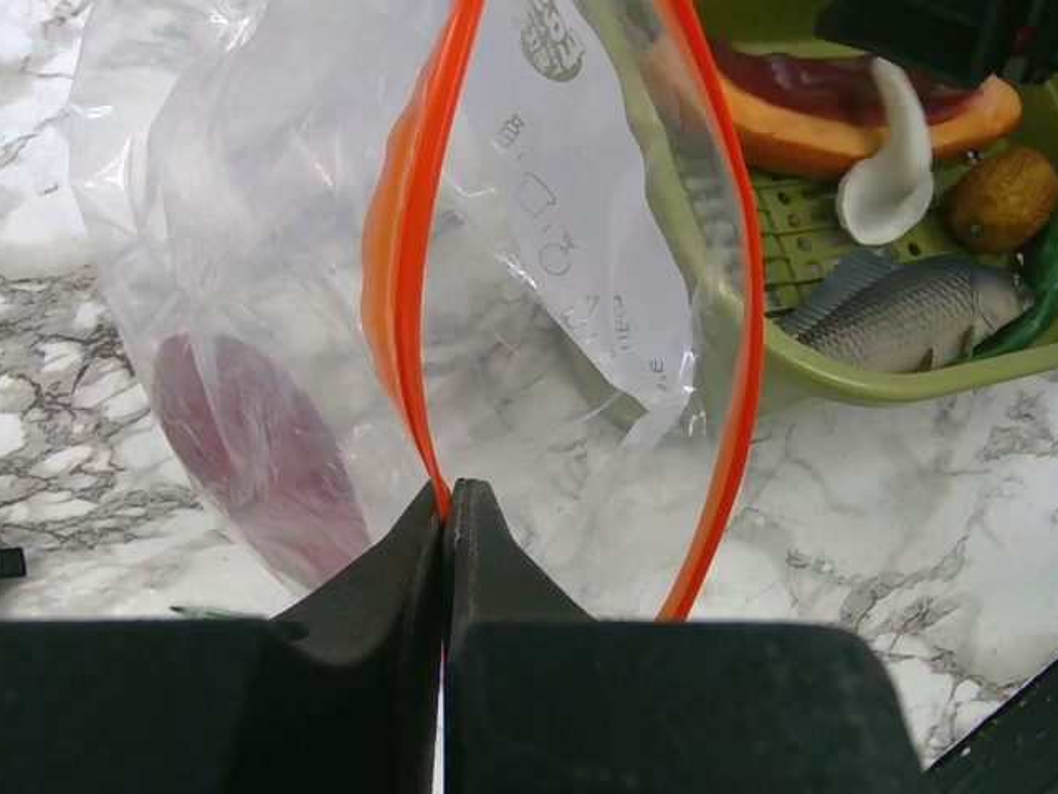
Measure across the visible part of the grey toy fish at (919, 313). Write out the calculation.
True span ≈ 12.5 cm
Edges: (796, 309), (1014, 317)
Span in the image = √((1014 - 796)² + (317 - 309)²) = 218 px
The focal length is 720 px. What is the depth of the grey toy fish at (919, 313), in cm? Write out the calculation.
Depth = focal length × true span / span in the image = 720 × 12.5 / 218 = 41.3 cm
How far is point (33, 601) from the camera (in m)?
0.307
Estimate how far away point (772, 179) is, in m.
0.437
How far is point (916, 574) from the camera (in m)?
0.401
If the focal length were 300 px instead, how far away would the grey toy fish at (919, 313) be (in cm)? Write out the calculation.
Depth = focal length × true span / span in the image = 300 × 12.5 / 218 = 17.2 cm
